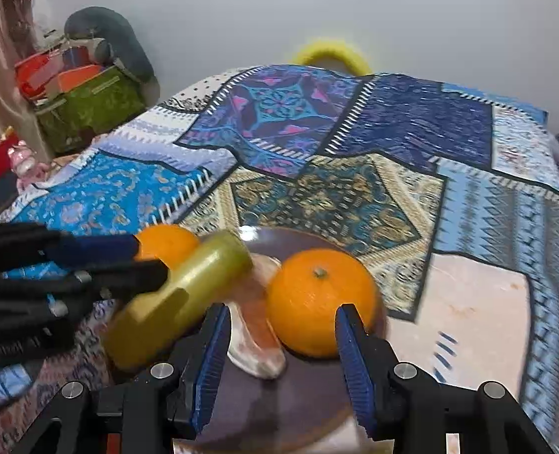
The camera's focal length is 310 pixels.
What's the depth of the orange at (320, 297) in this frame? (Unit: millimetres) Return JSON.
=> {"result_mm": 161}
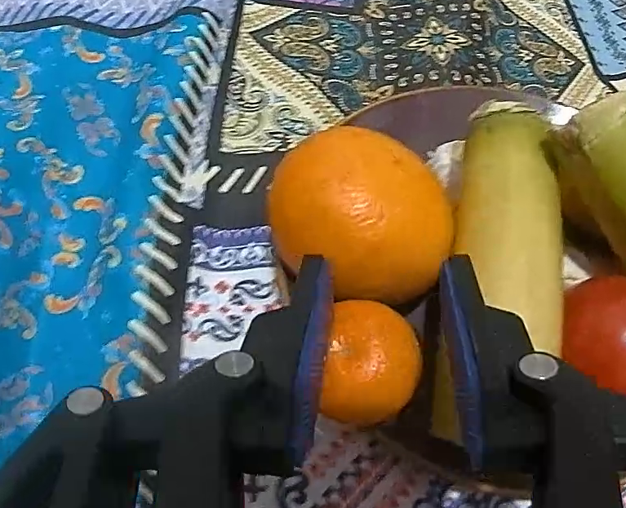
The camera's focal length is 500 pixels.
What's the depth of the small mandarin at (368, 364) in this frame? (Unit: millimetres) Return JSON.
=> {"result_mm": 127}
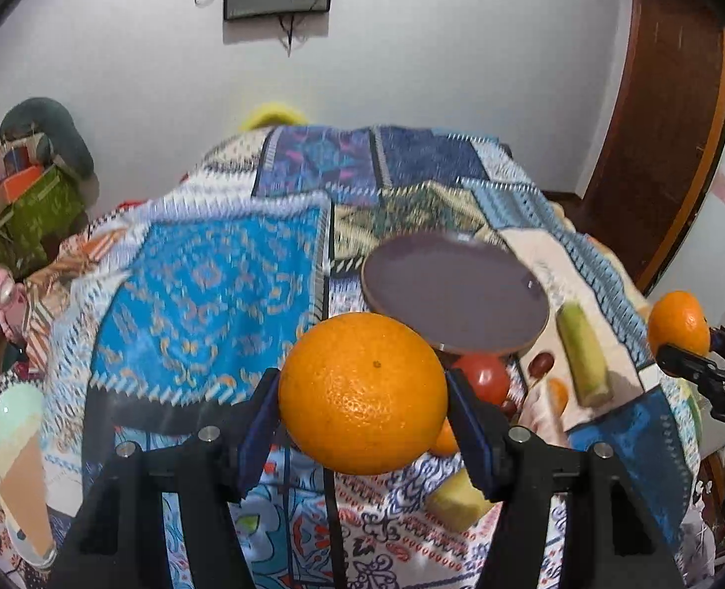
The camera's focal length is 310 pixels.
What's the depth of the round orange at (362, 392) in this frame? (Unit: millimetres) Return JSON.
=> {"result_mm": 86}
